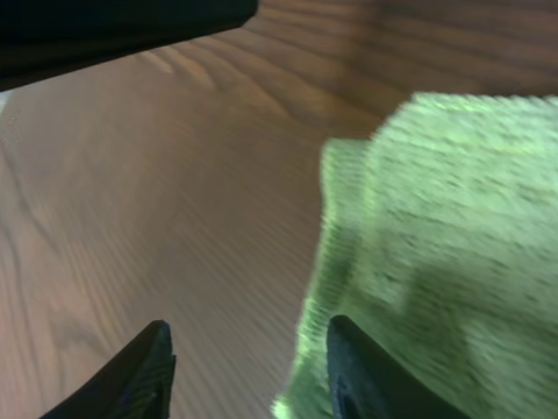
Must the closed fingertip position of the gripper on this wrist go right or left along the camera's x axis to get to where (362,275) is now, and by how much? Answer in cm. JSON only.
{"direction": "right", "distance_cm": 3.4}

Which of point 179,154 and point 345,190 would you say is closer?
point 345,190

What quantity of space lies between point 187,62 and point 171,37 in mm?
213

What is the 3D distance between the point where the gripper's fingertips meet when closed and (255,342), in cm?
8.5

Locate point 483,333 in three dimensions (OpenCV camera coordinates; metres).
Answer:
(0.048, 0.029, 0.093)

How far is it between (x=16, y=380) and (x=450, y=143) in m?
0.36

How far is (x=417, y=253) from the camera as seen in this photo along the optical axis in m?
0.10

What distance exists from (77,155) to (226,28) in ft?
1.04

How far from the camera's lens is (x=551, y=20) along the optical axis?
14.7 centimetres

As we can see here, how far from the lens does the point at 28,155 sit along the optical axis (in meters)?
0.45

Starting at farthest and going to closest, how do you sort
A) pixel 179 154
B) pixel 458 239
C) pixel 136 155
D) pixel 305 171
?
pixel 136 155
pixel 179 154
pixel 305 171
pixel 458 239

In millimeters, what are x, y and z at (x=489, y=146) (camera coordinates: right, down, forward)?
(48, -14, 91)

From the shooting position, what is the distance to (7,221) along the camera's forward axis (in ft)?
1.36

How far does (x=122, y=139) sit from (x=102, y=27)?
253 millimetres

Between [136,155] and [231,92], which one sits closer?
[231,92]

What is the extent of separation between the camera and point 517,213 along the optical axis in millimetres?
90

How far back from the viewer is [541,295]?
8.8 centimetres

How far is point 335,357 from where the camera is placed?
88 mm

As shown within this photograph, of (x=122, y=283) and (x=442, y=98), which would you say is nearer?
(x=442, y=98)

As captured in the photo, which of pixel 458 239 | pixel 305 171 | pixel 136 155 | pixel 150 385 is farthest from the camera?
pixel 136 155

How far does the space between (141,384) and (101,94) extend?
0.37 metres

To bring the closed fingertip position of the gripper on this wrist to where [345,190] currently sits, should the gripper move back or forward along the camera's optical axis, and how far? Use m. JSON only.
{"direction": "forward", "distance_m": 0.022}

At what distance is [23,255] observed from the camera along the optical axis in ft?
1.18

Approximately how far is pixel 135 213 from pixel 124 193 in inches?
1.07

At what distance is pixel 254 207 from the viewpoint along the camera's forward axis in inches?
7.91

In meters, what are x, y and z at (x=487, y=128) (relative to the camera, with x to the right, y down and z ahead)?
(0.047, -0.019, 0.091)

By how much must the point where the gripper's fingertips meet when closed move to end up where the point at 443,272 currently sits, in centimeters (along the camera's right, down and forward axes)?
(5.0, -1.9, 0.4)
